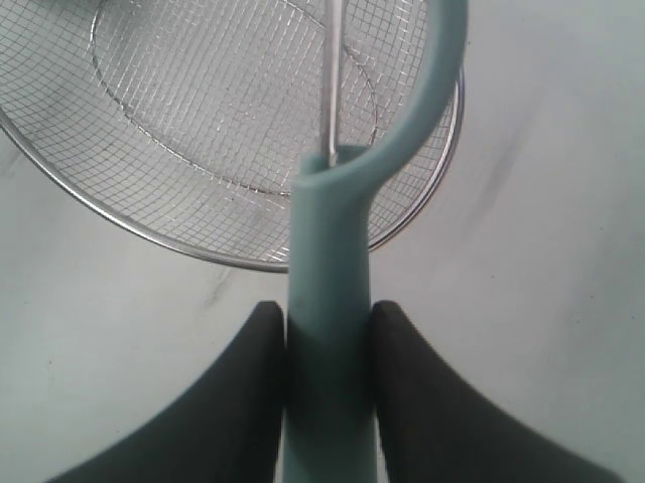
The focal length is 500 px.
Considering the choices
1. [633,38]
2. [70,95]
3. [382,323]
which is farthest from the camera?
[70,95]

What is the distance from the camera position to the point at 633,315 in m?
0.306

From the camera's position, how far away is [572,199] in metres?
0.310

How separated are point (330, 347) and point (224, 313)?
0.252 meters

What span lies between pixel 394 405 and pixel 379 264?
0.834 ft

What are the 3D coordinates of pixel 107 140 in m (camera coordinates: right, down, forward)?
(-0.150, -0.056, 0.352)

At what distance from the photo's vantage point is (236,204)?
340 mm

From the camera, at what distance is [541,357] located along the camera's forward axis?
1.035 ft

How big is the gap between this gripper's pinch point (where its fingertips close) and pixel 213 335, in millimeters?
243

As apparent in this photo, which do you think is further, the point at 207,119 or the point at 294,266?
the point at 207,119

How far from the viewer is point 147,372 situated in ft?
1.162

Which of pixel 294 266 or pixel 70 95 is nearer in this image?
pixel 294 266

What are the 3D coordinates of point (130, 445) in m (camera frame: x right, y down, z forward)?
(-0.027, 0.032, 0.071)

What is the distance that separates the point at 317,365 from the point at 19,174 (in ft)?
1.129

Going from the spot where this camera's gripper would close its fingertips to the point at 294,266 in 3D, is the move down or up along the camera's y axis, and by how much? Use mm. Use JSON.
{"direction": "up", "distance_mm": 22}

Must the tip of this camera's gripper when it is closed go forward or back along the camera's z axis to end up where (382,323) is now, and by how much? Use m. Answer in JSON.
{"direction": "back", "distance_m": 0.018}

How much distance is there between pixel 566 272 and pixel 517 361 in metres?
0.064

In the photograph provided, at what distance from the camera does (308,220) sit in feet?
0.349

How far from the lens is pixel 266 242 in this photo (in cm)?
33.9

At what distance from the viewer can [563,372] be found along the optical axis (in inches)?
12.34

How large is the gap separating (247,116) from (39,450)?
288 millimetres

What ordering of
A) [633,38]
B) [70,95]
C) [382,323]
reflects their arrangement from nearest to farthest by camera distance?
[382,323] < [633,38] < [70,95]

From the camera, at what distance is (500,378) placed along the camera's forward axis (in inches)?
12.57

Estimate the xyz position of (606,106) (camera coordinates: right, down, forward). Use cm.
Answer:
(17.4, -7.0, 30.6)

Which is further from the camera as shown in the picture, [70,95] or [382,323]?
[70,95]

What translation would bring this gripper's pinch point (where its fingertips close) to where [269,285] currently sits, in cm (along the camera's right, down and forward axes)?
(-3.5, 1.3, 22.0)

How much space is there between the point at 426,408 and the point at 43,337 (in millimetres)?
369
